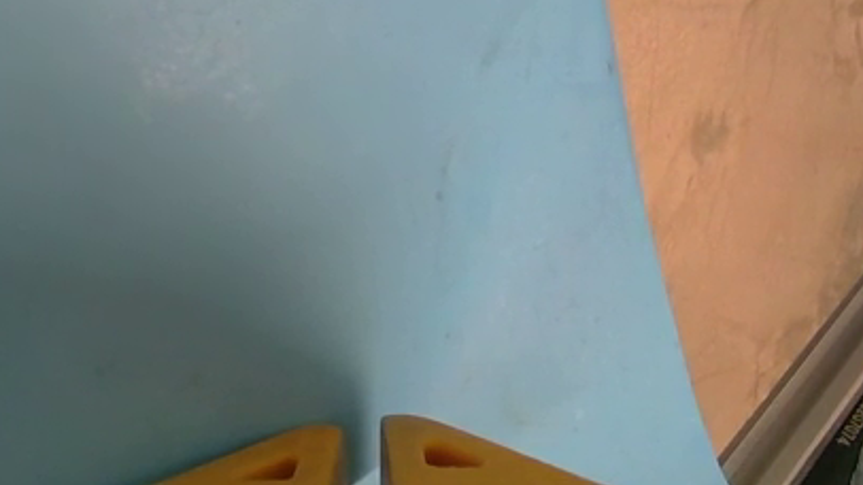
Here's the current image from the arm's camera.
How far the fingers are from the paper @ [100, 73], in centimetres? Roughly is fine. Leave out the unit.
5
